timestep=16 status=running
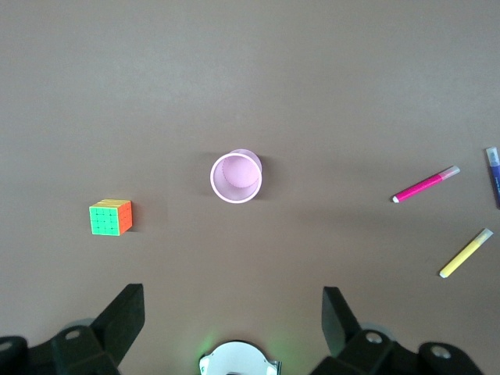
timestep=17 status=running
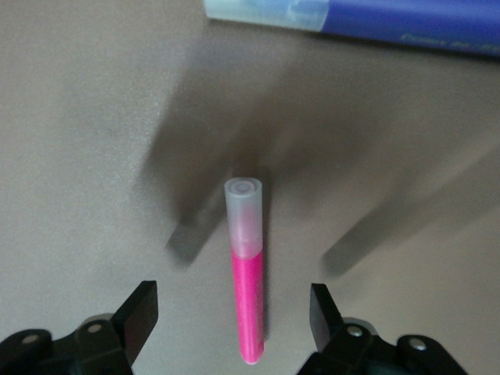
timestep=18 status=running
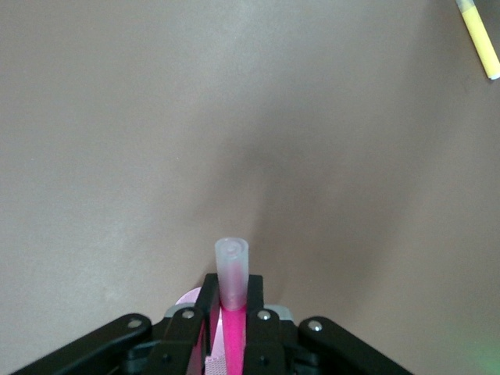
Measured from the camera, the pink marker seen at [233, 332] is 16.4 centimeters away.
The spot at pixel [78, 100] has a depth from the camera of 29.9 centimeters.
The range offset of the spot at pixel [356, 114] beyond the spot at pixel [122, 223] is 5.4 centimeters.
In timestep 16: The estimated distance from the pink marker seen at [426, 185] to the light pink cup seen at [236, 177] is 37.8 centimeters.
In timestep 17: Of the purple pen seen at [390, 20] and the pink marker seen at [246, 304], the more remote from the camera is the pink marker.
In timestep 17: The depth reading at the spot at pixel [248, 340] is 18.2 centimeters.
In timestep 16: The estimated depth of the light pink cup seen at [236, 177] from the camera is 61.8 centimeters.
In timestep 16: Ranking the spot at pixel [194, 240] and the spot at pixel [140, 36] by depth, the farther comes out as the spot at pixel [194, 240].
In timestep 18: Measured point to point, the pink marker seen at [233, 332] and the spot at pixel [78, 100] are 26.9 centimeters apart.
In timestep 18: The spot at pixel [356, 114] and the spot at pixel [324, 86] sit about 5.0 centimeters from each other.
